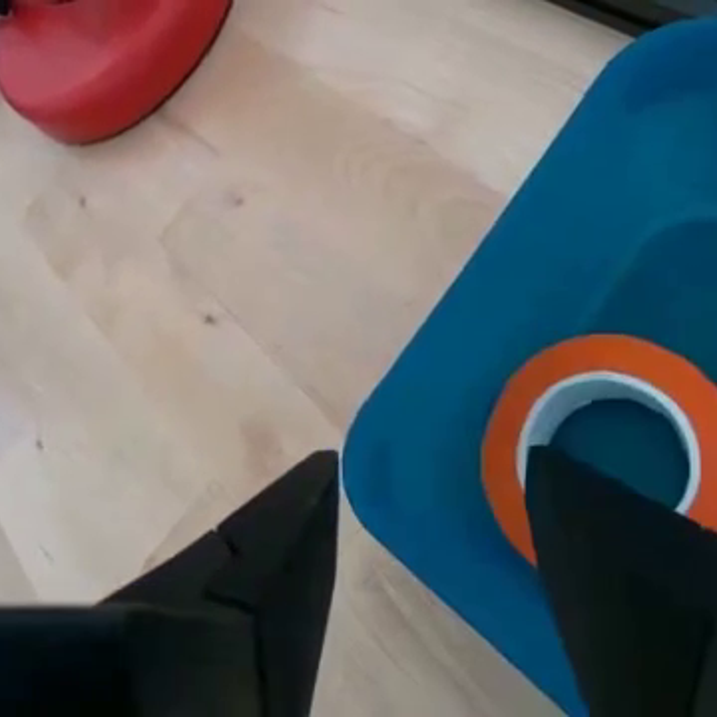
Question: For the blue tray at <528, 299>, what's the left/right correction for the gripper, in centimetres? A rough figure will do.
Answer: 3 centimetres right, roughly.

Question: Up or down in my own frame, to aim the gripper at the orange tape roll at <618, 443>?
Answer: It's down.

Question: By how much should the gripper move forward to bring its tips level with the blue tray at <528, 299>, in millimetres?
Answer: About 71 millimetres along the axis.

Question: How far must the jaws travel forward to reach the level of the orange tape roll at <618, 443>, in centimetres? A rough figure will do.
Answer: Approx. 6 centimetres.

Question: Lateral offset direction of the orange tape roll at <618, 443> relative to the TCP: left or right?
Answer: Should be right.

